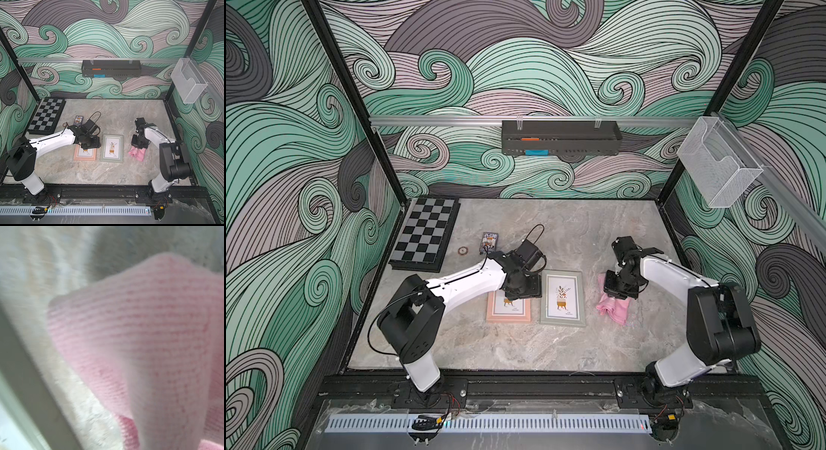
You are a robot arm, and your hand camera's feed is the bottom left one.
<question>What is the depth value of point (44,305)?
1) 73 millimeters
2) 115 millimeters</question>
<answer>2</answer>
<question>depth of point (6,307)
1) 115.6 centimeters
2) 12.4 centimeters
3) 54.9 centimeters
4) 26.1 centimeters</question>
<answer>2</answer>
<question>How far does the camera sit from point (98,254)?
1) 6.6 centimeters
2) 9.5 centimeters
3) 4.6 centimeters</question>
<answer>2</answer>
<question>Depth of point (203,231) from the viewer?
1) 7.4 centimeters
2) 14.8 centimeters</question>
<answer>1</answer>
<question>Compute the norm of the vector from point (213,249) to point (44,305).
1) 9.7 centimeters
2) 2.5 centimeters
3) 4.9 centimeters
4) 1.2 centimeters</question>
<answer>1</answer>
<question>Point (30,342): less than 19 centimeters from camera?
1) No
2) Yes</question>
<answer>2</answer>
